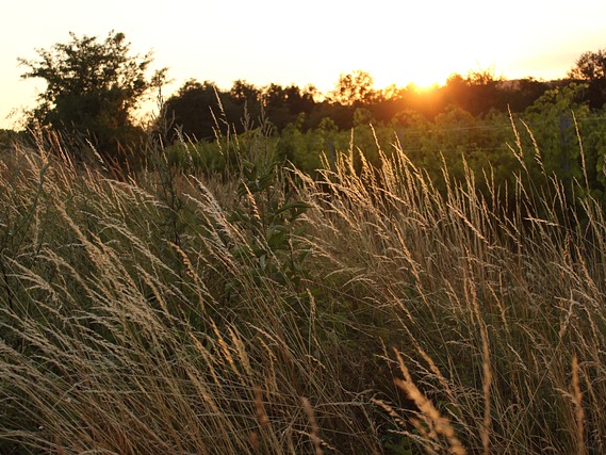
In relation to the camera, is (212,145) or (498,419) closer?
(498,419)

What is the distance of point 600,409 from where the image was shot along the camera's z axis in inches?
90.0

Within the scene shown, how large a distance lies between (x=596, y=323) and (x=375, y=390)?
110 cm

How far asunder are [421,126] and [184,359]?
9419 millimetres

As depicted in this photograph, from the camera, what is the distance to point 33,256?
3546 millimetres

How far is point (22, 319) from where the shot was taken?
340 centimetres

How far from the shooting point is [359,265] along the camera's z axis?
388 cm

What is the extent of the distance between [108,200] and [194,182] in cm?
360

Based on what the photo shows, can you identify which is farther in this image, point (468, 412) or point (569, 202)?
point (569, 202)

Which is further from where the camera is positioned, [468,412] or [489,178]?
[489,178]

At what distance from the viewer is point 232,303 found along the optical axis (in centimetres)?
350

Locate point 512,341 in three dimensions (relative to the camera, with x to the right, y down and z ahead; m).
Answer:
(0.89, 0.48, 2.91)

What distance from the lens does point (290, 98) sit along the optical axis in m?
45.2

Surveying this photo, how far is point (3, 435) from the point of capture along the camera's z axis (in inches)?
98.9

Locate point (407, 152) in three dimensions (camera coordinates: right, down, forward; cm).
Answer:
(177, -127, 1168)

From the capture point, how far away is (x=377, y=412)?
277cm

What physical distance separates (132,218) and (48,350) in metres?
2.13

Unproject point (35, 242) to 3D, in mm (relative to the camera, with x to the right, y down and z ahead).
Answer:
(-1279, 71, 3300)

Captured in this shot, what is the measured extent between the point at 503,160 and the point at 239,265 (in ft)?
21.6

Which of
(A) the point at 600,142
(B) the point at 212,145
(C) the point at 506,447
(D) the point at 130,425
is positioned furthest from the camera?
(B) the point at 212,145

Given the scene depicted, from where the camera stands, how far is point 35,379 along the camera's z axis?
3028mm

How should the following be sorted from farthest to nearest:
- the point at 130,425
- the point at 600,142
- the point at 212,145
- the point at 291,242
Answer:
the point at 212,145, the point at 600,142, the point at 291,242, the point at 130,425

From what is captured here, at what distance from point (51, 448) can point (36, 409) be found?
1.09 ft
